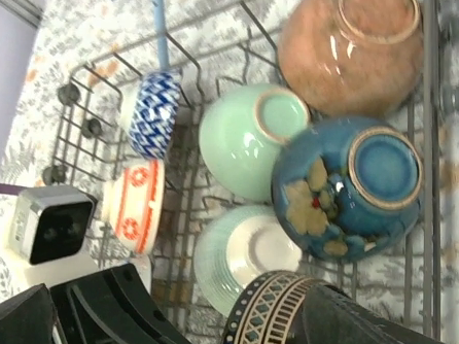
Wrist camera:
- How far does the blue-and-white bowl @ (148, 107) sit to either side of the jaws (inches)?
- left: 1.3 in
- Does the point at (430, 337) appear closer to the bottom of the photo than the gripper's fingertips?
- yes
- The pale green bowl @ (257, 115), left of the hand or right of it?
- right
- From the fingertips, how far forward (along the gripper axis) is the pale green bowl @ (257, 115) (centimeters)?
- 24.7 cm
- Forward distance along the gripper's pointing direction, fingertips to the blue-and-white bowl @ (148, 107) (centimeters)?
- 34.8 cm
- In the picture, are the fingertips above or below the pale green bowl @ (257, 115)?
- below
